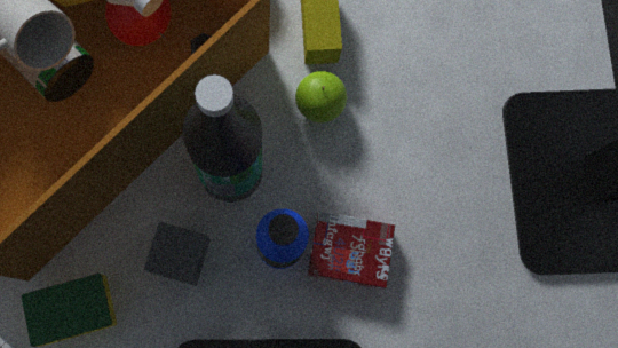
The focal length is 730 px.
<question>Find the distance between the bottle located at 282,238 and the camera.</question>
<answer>About 71.0 cm</answer>
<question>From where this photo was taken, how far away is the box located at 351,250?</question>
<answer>About 82.8 cm</answer>
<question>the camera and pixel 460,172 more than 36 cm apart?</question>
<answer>Yes</answer>
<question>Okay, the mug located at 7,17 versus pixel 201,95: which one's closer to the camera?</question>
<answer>Pixel 201,95</answer>
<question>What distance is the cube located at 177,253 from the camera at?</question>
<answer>About 79.0 cm</answer>
